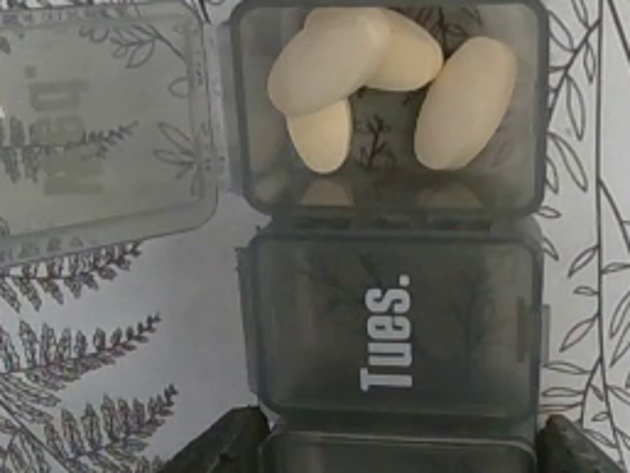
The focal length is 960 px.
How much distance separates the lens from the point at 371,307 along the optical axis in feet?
0.402

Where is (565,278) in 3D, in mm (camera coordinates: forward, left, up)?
(140, -37, -6)

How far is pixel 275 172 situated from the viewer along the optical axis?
123mm

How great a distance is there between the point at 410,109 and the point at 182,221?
0.048 meters

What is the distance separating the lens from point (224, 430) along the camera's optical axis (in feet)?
0.431

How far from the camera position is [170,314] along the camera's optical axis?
0.515 ft

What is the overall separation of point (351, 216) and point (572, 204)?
0.119 ft

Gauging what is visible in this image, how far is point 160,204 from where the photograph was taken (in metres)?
0.151

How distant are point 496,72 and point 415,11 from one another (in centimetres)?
1.2

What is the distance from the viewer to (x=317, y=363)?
5.00 inches

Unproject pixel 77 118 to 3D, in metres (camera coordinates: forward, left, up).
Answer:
(0.150, 0.035, 0.017)

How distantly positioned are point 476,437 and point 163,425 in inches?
2.41

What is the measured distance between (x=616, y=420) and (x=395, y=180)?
5.7 centimetres

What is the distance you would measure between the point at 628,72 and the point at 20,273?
0.329 ft

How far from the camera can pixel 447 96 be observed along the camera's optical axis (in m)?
0.115

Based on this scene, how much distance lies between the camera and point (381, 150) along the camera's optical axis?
0.120m

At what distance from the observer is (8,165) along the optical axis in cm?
15.5

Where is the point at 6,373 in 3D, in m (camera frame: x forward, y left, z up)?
(0.167, 0.052, -0.024)
